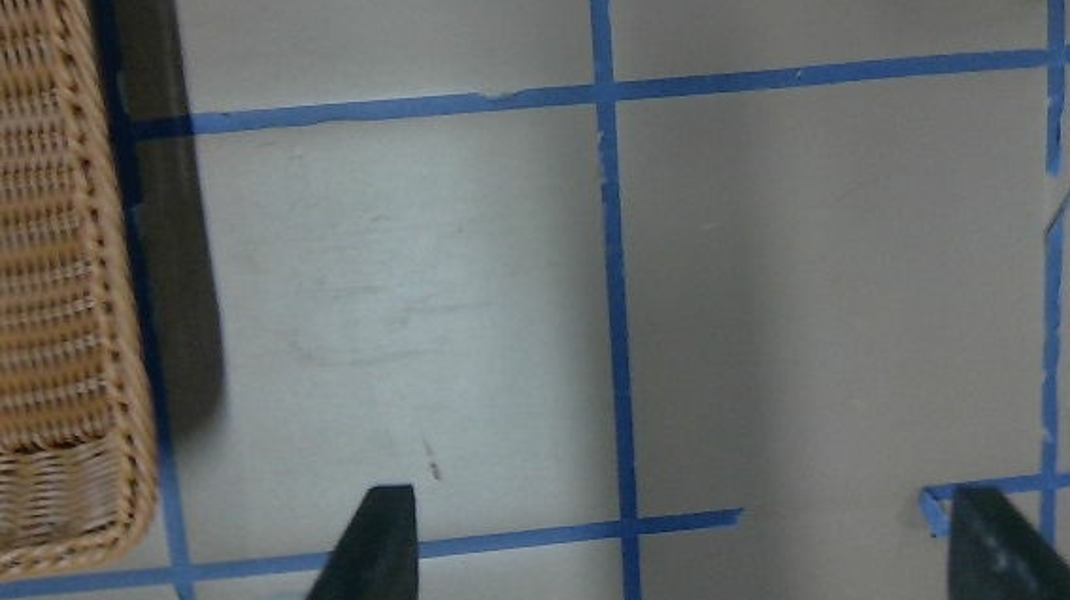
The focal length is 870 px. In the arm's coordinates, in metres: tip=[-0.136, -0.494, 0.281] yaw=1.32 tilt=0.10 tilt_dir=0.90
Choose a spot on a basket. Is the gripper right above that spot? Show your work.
Basket: pixel (78, 425)
Where the gripper would land: (582, 225)
Offset right in the image ~ -0.243 m
Offset up in the image ~ -0.088 m
Image right, in the arm's axes = (cos(yaw), sin(yaw)) = (cos(1.32), sin(1.32)) = (0.248, 0.969)
Image up, in the arm's axes = (-sin(yaw), cos(yaw)) = (-0.969, 0.248)
Move = offset right * image right + offset up * image up = -0.243 * (0.248, 0.969) + (-0.088) * (-0.969, 0.248) = (0.025, -0.257) m
New position = tip + move = (-0.136, -0.494) + (0.025, -0.257) = (-0.111, -0.751) m
Distance to move = sqrt(0.025**2 + (-0.257)**2) = 0.258 m
Lined up (within 0.02 m)? 0.258 >= 0.02, so no
